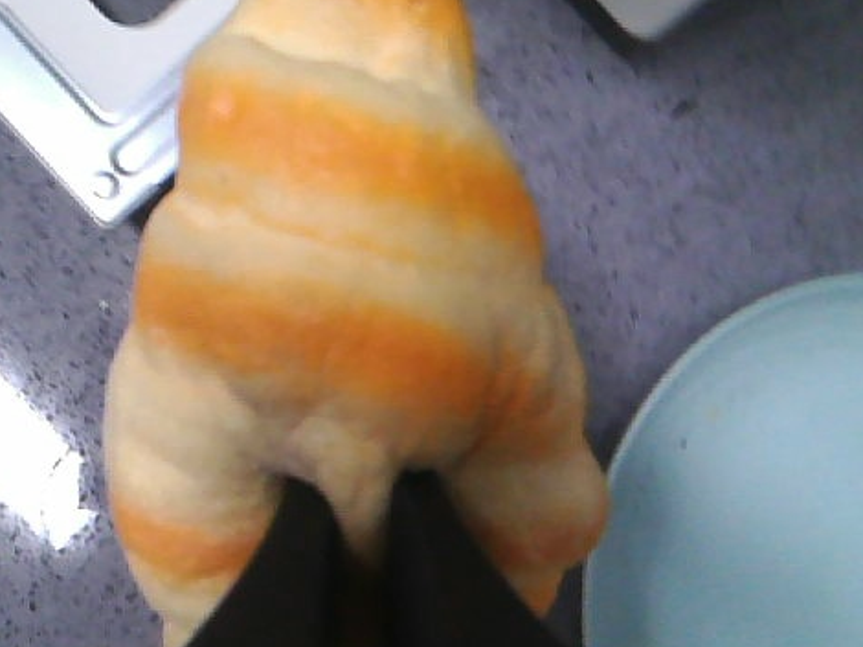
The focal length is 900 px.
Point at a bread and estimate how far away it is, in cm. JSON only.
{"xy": [349, 322], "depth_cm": 11.3}
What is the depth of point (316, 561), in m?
0.089
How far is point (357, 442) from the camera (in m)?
0.112
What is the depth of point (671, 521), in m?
0.292
